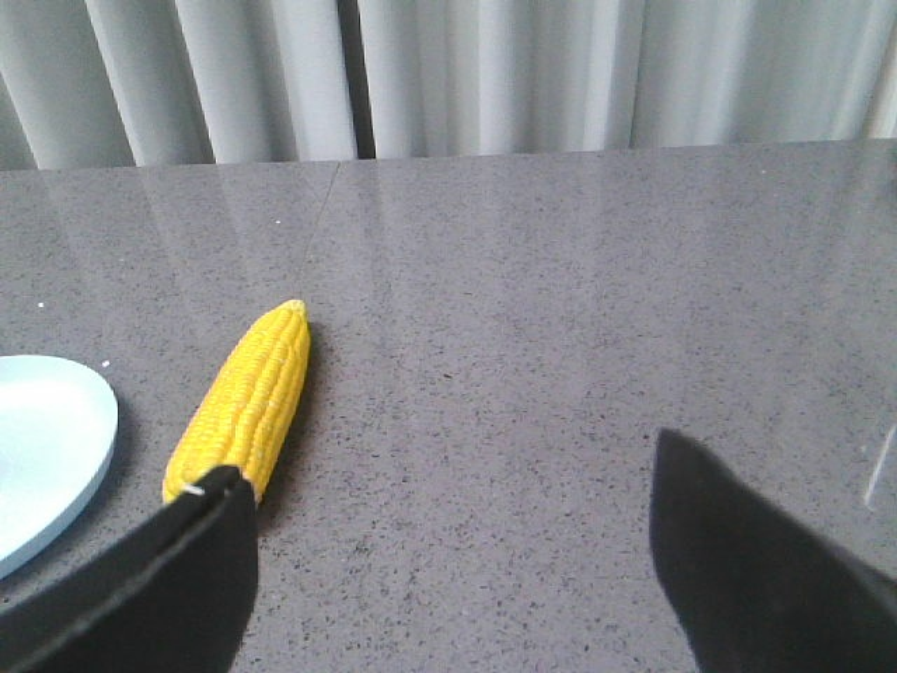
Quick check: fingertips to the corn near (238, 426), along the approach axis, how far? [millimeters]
207 mm

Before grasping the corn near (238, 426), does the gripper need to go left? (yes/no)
yes

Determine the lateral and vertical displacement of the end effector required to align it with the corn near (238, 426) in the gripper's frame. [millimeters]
left by 107 mm, then down by 100 mm

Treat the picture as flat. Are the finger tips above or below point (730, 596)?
above

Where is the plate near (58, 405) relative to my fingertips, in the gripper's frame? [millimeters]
left by 238 mm, then down by 125 mm, then forward by 275 mm

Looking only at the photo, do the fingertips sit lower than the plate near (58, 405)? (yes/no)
yes

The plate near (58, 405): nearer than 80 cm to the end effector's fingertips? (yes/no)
yes

